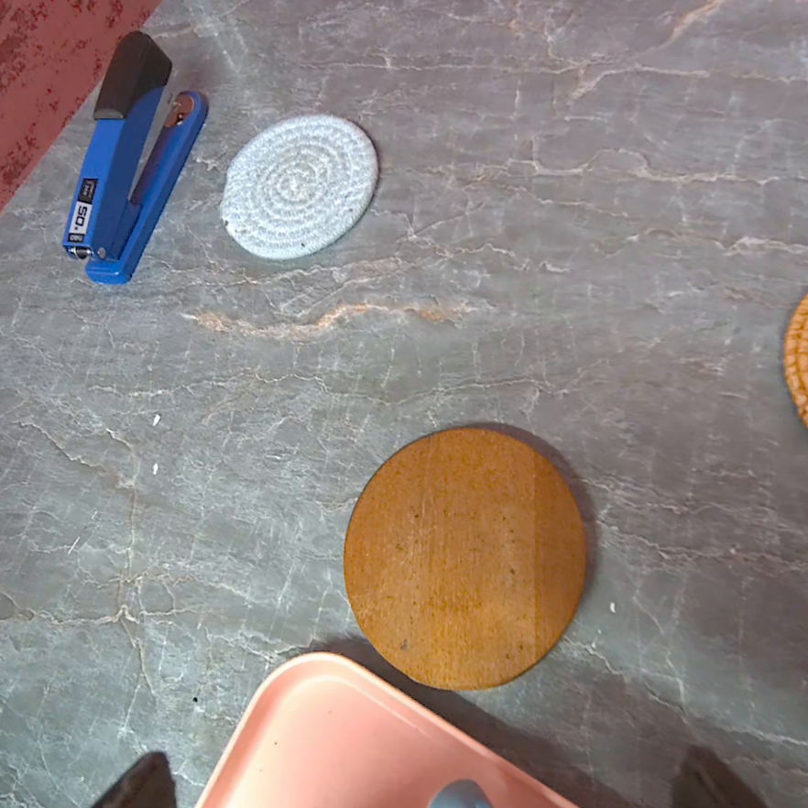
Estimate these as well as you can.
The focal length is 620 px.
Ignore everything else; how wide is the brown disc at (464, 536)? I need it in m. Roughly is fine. Best guess: 0.11 m.
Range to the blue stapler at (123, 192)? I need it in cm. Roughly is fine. I'd estimate 40 cm.
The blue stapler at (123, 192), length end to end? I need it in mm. Approximately 143 mm.
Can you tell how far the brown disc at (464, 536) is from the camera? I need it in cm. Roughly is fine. Close to 28 cm.
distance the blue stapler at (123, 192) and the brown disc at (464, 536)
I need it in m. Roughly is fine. 0.31 m or so.
